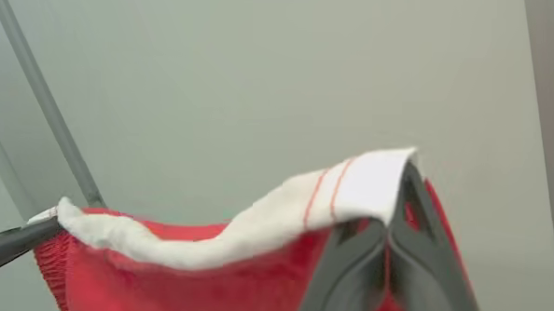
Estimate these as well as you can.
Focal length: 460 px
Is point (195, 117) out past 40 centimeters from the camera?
Yes
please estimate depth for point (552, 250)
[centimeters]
44.2 centimeters
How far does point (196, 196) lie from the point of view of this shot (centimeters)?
81.3 centimeters
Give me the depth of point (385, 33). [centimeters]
46.9 centimeters
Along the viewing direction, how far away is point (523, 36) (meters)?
0.379 meters
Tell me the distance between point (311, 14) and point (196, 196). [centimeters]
40.9 centimeters
